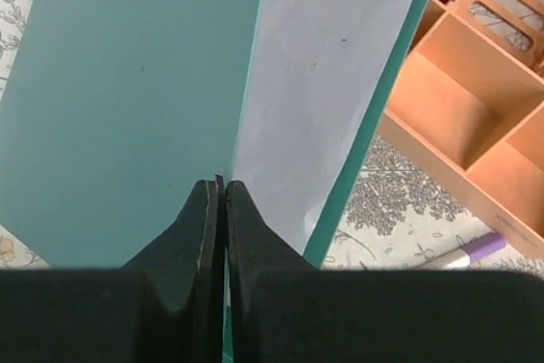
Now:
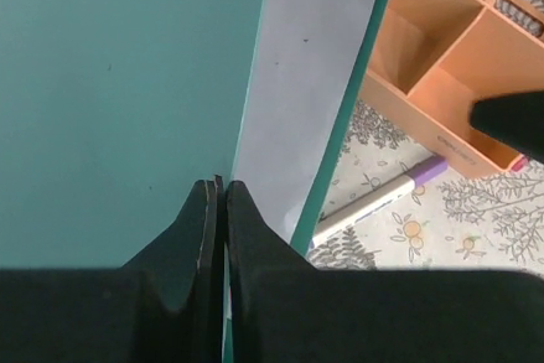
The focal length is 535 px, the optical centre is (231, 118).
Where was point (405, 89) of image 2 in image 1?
[465, 166]
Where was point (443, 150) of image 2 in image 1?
[501, 228]
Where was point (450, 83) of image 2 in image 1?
[510, 162]
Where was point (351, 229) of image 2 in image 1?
hidden
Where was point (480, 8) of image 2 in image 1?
out of view
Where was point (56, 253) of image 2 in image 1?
hidden
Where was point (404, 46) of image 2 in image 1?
[467, 119]
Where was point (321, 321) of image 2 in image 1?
on the gripper
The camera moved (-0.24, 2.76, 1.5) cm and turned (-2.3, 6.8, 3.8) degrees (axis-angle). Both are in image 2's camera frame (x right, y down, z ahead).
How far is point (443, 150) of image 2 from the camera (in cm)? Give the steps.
Same point in image 1: (501, 228)
Lens distortion: small
With the camera's turn undone = (501, 228) rotated by (2.3, -6.8, -3.8) degrees = (430, 186)
Parallax in y = 186 − 150 = 36 px
Pixels from centre = 186 − 118 = 68 px
Depth = (focal length × move down − pixels from centre × move ahead) / parallax = (535 × 2.76 − 68 × 1.5) / 36 = (1476.6 − 102) / 36 = 1374.6 / 36 = 38.2 cm
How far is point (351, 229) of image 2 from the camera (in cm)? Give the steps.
Same point in image 1: hidden, so can't triangulate
Depth by eye ≈ 37.5 cm
